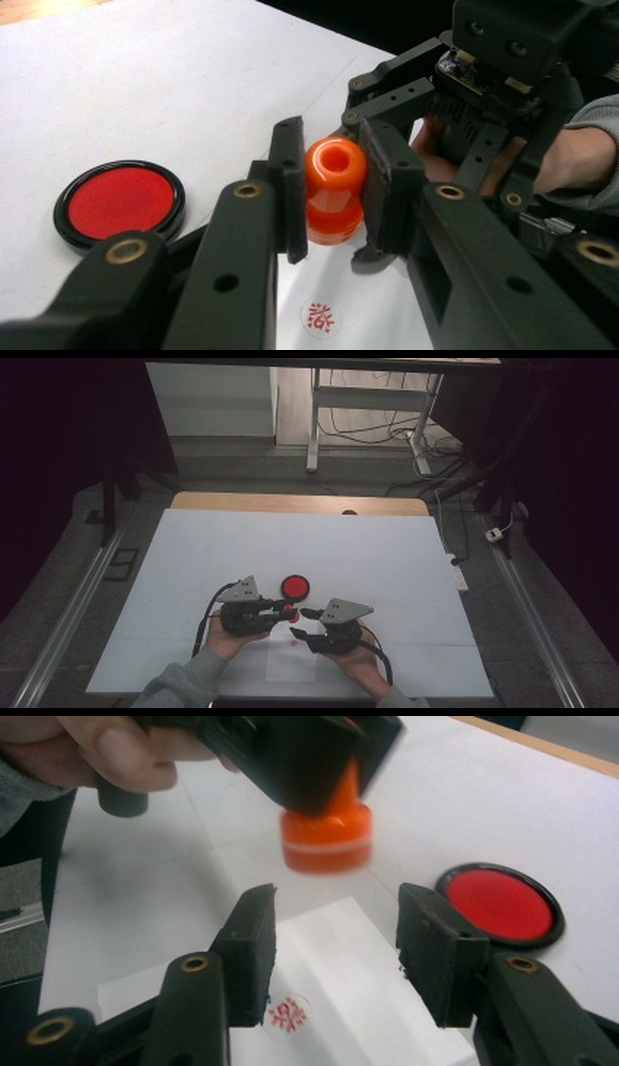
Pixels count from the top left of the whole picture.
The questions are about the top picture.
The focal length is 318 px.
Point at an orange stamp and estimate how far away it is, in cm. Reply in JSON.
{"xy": [334, 191], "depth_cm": 9.3}
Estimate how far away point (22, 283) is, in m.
0.16
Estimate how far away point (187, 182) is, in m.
0.22
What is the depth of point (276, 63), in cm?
37.2
